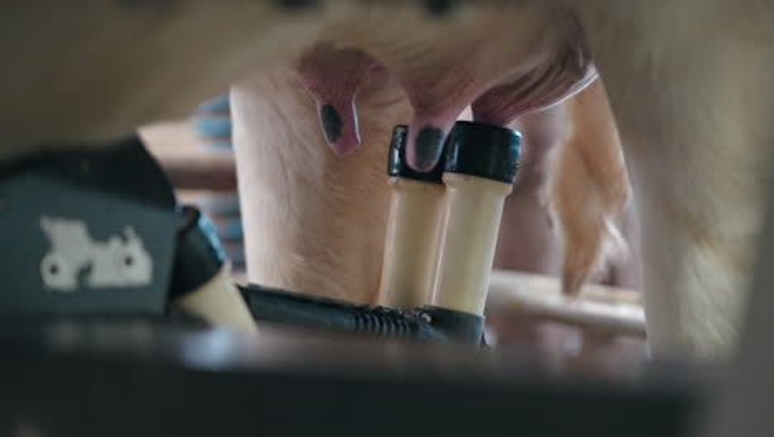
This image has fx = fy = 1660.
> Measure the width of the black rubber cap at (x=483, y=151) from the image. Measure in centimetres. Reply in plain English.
In reality, the black rubber cap at (x=483, y=151) is 6.3 cm wide.
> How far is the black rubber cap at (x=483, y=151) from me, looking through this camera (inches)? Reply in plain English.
Seen from the camera, the black rubber cap at (x=483, y=151) lies at a depth of 57.2 in.
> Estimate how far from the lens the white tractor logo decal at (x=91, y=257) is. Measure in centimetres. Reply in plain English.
From the viewpoint of this photo, the white tractor logo decal at (x=91, y=257) is 98.6 cm away.
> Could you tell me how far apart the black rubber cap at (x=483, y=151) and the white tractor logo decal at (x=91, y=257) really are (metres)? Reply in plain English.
The vector from the black rubber cap at (x=483, y=151) to the white tractor logo decal at (x=91, y=257) has a length of 0.541 m.
